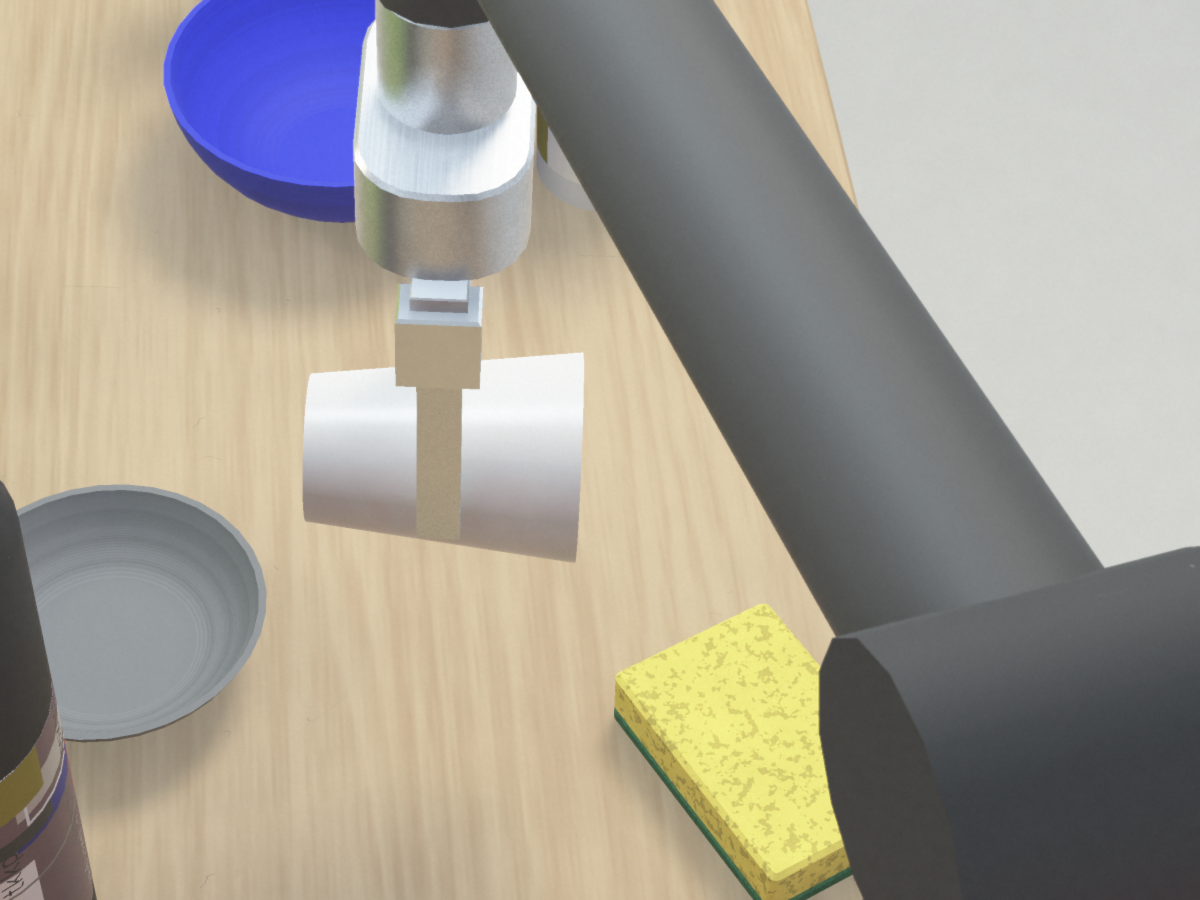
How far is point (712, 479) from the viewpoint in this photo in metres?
1.155

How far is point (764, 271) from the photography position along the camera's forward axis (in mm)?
539

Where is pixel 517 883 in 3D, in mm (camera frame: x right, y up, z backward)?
(-30, -160, -1020)

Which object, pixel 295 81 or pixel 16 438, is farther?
pixel 295 81

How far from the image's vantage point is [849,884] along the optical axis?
102.4 centimetres

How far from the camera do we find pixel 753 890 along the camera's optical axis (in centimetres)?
101.4

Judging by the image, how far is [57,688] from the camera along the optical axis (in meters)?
1.070

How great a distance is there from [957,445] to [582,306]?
73.2cm

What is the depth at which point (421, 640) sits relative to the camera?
43.09 inches

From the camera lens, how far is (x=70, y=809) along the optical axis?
918 millimetres

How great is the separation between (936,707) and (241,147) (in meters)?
0.879

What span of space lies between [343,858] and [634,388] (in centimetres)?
26.5

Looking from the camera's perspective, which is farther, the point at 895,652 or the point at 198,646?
the point at 198,646

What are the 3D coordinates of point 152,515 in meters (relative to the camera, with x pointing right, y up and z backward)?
(-0.179, -0.026, -1.108)

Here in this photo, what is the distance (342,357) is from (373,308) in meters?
0.032

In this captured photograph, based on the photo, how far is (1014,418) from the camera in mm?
2126

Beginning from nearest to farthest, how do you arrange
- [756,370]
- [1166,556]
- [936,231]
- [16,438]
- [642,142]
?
1. [1166,556]
2. [756,370]
3. [642,142]
4. [16,438]
5. [936,231]
